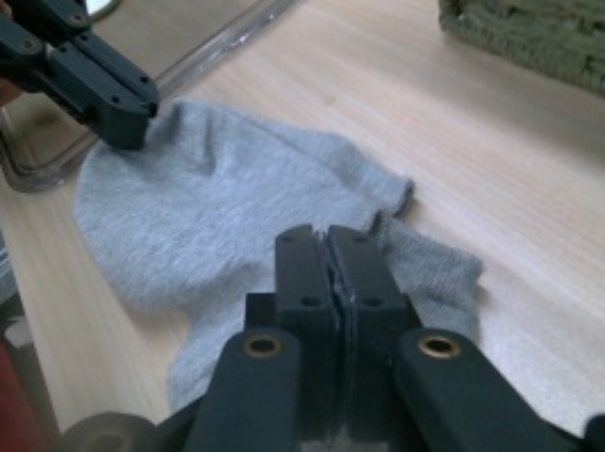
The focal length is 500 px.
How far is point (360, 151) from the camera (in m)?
0.179
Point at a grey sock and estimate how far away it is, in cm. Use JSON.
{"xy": [185, 207], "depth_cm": 16.9}
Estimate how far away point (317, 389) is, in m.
0.077
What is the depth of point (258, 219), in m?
0.153
